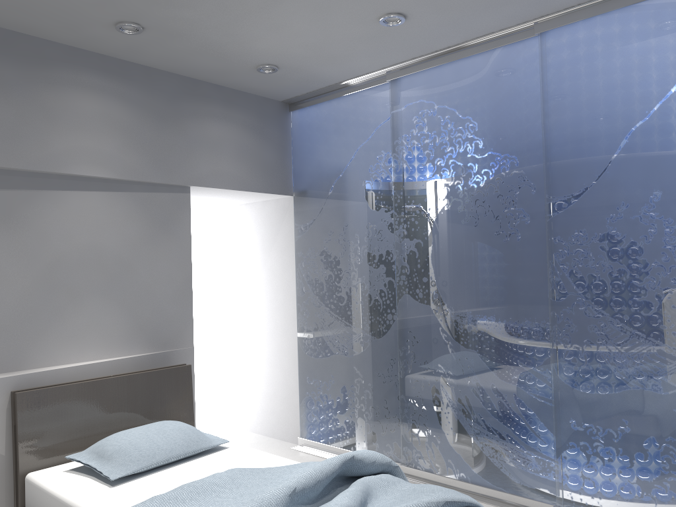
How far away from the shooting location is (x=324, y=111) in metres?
4.46

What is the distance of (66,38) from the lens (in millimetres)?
3305

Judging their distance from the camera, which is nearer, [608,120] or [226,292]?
[608,120]

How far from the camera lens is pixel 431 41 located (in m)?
3.51

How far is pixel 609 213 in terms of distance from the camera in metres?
2.99

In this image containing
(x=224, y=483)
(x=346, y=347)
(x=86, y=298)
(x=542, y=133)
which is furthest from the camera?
(x=346, y=347)

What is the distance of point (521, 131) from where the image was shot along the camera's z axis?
11.0 feet

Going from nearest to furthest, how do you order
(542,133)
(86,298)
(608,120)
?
(608,120) < (542,133) < (86,298)

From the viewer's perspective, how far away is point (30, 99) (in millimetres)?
3230

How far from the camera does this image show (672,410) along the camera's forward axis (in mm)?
2799

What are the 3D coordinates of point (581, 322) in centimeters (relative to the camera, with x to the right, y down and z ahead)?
(129, 36, 309)

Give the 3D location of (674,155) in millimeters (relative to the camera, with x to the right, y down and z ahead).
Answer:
(1602, -467, 2789)

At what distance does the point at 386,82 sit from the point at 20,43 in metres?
2.23

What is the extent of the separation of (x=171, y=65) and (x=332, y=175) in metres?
1.36

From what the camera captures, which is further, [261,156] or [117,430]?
[261,156]

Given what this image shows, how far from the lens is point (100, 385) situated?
329 centimetres

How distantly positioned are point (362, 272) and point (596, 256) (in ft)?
5.43

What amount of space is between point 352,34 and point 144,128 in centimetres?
145

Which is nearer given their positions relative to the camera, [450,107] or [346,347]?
[450,107]

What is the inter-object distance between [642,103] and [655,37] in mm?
316

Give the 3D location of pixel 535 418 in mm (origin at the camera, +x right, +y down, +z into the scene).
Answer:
(1111, 929, 3289)

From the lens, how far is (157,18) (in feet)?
10.1

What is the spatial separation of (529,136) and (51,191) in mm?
2742
